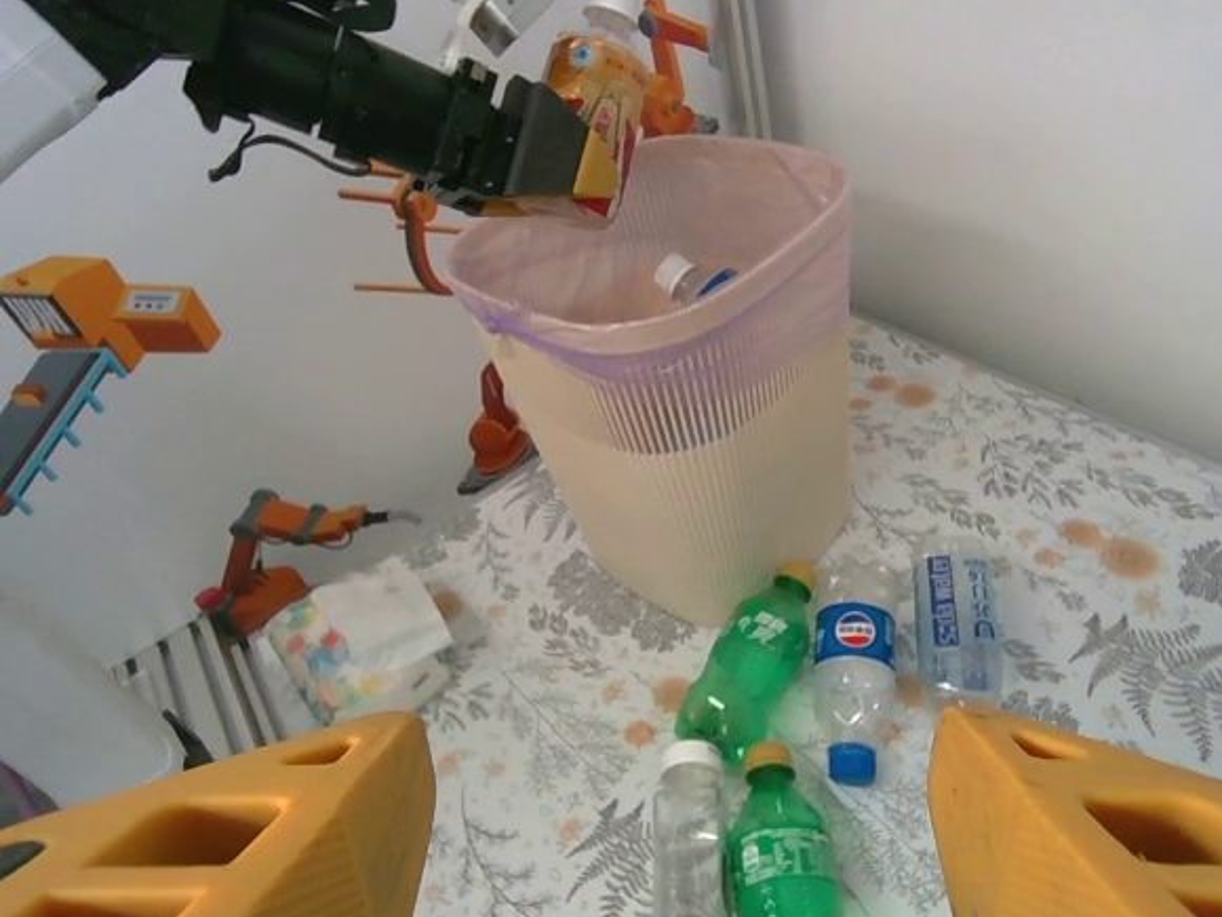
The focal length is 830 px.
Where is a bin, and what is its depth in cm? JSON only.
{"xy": [675, 452], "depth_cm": 52.6}
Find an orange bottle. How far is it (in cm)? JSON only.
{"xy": [593, 76], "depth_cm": 45.3}
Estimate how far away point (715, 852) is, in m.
0.487
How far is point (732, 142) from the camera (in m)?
0.637
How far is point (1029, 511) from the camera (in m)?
0.688
